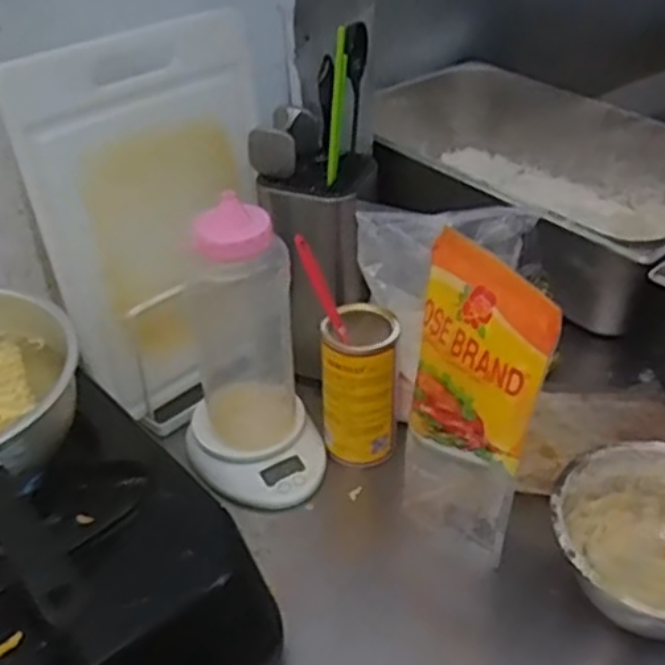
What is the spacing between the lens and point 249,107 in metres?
0.771

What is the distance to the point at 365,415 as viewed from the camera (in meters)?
0.716

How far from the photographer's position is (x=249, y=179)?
77.9cm

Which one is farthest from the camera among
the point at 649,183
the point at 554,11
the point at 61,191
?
the point at 554,11

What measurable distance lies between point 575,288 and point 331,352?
1.082 feet

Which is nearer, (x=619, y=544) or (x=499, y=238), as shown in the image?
(x=619, y=544)

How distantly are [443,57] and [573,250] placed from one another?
0.605m

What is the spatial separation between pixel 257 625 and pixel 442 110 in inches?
34.37

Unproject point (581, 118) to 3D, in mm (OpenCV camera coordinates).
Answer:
(345, -297, 1090)

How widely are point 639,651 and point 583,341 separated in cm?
37.5

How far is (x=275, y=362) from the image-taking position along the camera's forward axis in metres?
0.753

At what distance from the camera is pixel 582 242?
2.720 ft

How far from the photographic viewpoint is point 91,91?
2.174ft

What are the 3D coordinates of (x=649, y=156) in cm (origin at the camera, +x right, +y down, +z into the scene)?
(41.6, -23.1, 102.8)

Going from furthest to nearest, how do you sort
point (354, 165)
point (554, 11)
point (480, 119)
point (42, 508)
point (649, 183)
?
point (554, 11) > point (480, 119) > point (649, 183) > point (354, 165) > point (42, 508)

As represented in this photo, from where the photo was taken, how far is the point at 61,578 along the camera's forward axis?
0.423 metres

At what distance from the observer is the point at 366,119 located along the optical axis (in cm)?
96.9

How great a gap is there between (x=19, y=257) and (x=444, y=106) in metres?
0.682

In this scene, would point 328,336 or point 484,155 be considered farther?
point 484,155

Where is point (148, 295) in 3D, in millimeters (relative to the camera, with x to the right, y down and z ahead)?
(-169, -34, 742)

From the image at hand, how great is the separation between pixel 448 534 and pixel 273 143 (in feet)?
1.236

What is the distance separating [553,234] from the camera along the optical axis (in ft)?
2.768

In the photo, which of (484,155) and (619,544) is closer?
(619,544)
